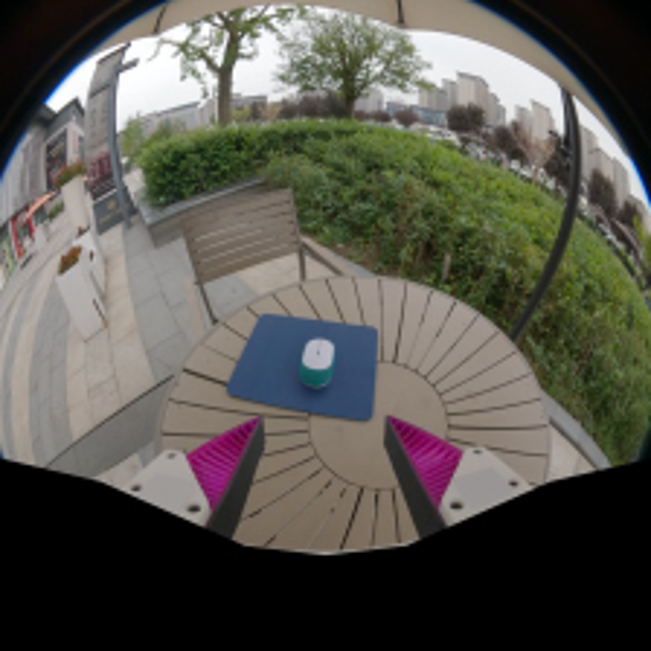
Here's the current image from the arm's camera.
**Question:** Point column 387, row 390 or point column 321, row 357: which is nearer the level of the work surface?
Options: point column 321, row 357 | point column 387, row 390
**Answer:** point column 387, row 390

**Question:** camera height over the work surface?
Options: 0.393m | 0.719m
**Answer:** 0.393m

